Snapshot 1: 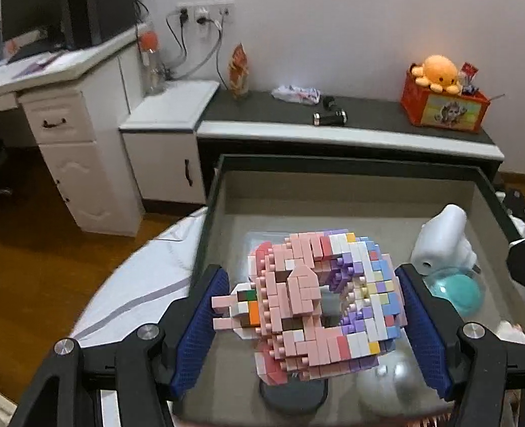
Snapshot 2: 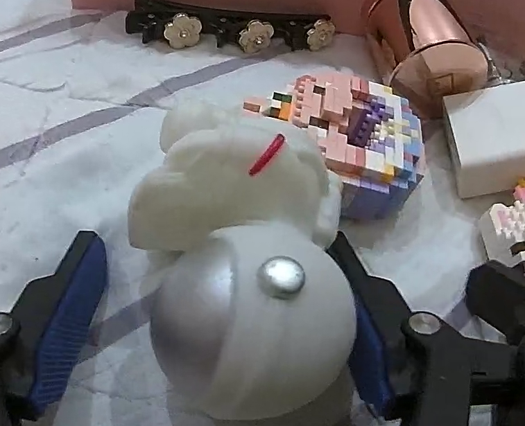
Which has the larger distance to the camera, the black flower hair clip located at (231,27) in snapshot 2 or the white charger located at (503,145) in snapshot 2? The black flower hair clip
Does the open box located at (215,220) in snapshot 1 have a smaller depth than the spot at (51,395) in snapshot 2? Nope
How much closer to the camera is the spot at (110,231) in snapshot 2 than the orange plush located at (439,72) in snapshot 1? 0.797 m
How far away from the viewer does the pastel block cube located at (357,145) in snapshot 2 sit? 0.131 m
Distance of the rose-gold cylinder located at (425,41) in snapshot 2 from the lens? 0.147 m
